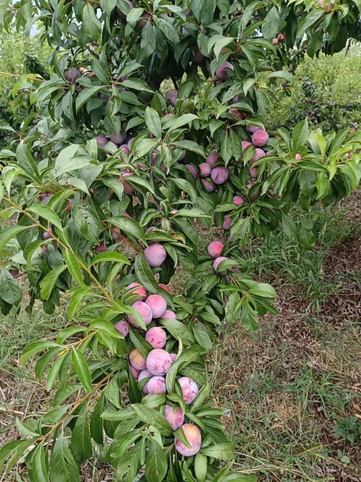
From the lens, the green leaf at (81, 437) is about 98.9cm away.
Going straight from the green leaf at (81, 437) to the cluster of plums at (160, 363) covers 17.8cm.
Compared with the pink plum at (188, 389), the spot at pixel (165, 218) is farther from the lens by 15.8cm.
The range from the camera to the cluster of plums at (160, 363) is 99.5cm.
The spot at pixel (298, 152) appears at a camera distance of 120.0cm.
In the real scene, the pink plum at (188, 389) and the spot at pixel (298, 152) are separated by 52.5cm, point to point.
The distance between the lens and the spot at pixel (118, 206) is 113.2cm.
